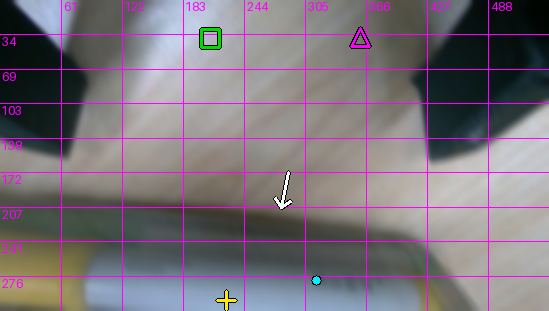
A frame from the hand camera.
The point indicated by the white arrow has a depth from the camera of 5 inches.
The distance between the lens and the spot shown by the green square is 4 inches.
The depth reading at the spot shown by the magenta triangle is 4 inches.
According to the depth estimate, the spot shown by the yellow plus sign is 3 inches from the camera.
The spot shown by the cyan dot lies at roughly 3 inches from the camera.
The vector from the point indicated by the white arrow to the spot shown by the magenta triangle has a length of 2 inches.
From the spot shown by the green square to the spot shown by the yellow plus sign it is 3 inches.
